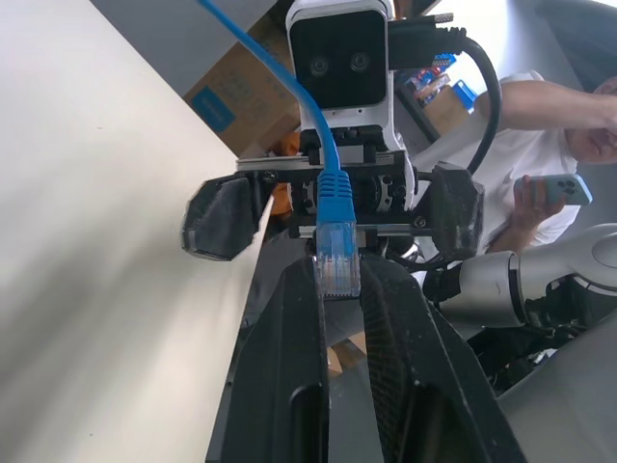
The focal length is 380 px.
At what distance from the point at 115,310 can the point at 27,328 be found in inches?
2.15

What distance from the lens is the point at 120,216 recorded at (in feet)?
0.985

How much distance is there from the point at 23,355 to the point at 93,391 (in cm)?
3.8

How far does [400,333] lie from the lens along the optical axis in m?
0.067

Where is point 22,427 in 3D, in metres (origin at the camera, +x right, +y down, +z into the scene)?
(-0.126, 0.086, 0.164)

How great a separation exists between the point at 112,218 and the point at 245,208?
0.179 meters

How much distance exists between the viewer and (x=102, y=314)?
0.232 m

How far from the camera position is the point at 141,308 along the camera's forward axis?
26.1 cm

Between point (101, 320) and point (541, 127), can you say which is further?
point (541, 127)

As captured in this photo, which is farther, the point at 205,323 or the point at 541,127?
the point at 541,127

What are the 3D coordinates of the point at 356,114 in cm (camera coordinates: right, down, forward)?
(2.1, -5.3, 16.7)

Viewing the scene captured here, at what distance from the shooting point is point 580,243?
28.0cm

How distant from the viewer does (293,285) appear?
0.079m

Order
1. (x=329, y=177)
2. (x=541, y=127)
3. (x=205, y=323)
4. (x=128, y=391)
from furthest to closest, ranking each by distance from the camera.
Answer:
1. (x=541, y=127)
2. (x=205, y=323)
3. (x=128, y=391)
4. (x=329, y=177)

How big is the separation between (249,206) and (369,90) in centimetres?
7.2

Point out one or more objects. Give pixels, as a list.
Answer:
- blue cable [337,198]
- phone [559,188]

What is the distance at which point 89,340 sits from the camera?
21.4 cm

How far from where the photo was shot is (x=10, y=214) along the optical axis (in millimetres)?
221
